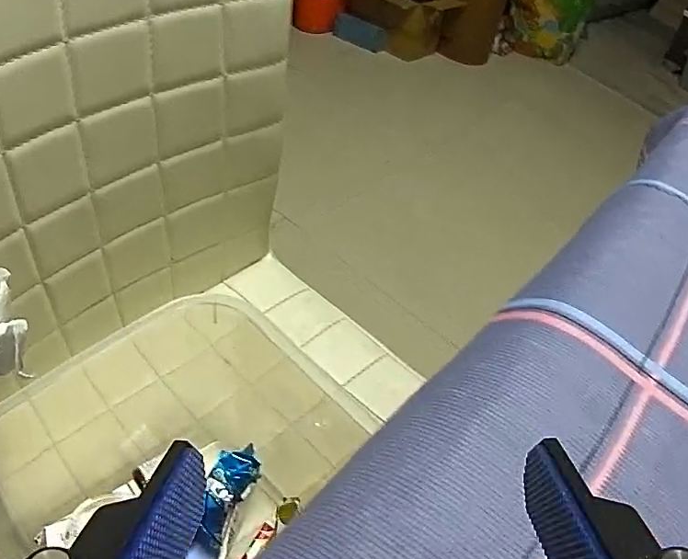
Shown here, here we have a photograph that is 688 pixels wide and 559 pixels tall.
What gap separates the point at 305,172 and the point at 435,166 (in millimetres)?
390

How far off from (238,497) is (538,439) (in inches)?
11.65

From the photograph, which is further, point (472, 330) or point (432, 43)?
point (432, 43)

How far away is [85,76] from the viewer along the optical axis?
0.357 m

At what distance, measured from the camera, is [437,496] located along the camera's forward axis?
0.169m

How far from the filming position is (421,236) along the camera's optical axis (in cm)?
142.8

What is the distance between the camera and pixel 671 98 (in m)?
2.446

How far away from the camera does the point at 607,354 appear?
219 mm

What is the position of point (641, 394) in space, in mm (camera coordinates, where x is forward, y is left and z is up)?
(207, -122, -46)

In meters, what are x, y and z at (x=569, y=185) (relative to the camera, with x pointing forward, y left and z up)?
(1.698, -0.717, 0.309)

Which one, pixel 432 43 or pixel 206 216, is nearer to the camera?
pixel 206 216

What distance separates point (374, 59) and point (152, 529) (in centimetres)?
219.3

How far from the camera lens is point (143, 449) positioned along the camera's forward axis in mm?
475

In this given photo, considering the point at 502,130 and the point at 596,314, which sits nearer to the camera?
the point at 596,314

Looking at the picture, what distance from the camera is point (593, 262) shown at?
0.264m

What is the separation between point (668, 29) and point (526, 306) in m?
4.360

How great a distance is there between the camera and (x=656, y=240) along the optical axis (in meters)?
0.280

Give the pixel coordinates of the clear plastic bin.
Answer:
(263, 332)
